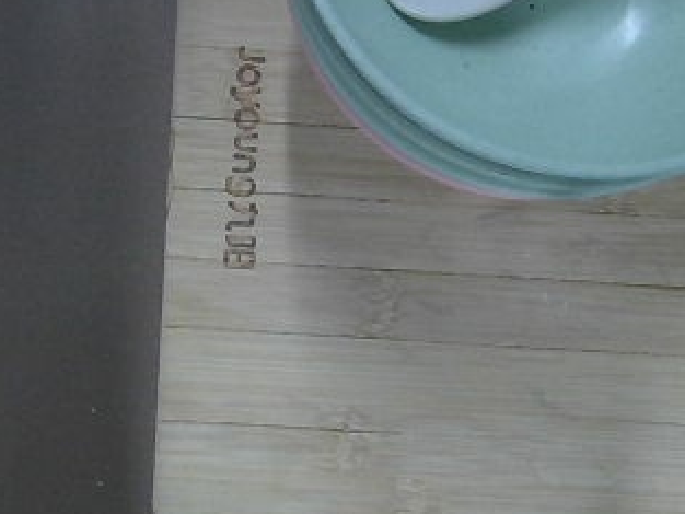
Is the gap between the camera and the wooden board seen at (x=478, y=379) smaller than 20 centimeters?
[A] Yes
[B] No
[B] No
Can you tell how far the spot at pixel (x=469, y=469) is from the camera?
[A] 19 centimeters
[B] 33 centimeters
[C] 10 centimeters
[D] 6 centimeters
[B] 33 centimeters
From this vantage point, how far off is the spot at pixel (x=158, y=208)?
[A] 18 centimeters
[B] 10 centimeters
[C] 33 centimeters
[C] 33 centimeters
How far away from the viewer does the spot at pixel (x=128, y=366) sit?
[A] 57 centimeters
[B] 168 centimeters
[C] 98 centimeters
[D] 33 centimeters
[D] 33 centimeters
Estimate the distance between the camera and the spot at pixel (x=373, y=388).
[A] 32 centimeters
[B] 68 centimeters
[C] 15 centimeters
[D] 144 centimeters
[A] 32 centimeters
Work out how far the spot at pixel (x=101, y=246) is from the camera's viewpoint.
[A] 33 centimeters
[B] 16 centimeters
[A] 33 centimeters
